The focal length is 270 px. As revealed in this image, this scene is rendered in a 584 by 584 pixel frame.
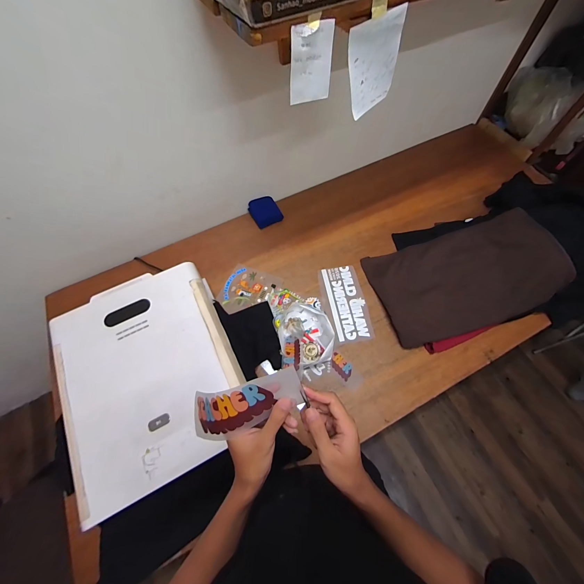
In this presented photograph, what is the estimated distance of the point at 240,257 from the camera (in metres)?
1.016

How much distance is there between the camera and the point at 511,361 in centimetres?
151.5

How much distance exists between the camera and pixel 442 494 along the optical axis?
1329 mm

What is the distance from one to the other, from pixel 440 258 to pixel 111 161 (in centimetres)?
105.0

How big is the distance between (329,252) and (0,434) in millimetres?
1988

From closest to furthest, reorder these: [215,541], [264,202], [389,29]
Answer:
[215,541], [389,29], [264,202]

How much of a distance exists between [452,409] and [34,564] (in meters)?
1.839

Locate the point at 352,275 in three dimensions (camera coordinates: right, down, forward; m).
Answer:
(0.219, -0.061, 0.965)

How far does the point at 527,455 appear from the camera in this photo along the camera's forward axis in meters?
1.398

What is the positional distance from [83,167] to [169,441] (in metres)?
0.728

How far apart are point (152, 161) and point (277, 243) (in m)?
0.487

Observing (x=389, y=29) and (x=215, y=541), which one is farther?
(x=389, y=29)

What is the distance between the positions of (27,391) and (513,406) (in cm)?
273.7

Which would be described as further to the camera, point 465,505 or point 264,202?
point 465,505

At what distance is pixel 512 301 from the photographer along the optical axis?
0.818 meters

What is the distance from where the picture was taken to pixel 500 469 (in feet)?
4.490

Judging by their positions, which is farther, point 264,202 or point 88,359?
point 264,202

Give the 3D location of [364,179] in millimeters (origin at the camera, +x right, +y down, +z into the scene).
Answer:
(320, -493, 1166)

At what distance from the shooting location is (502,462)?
1.380 metres

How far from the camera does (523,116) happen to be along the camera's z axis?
3.752 ft

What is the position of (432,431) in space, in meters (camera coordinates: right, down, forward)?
(0.767, 0.759, 1.446)

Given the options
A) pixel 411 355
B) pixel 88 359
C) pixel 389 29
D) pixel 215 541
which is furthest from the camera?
pixel 411 355

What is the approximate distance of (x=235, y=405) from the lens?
334 millimetres
